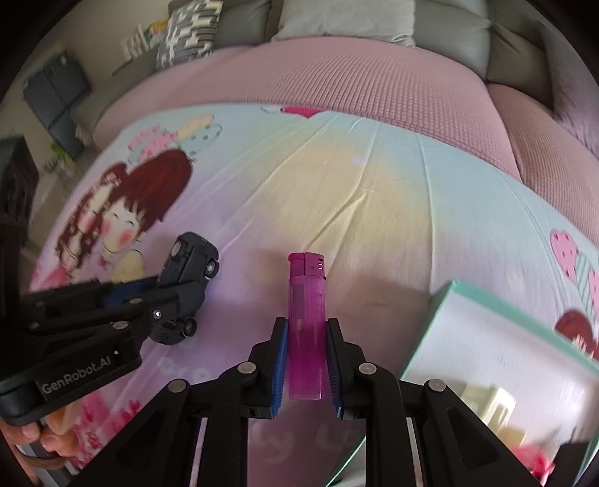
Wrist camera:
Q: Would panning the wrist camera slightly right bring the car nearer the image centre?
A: no
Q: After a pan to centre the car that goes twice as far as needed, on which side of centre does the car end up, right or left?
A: right
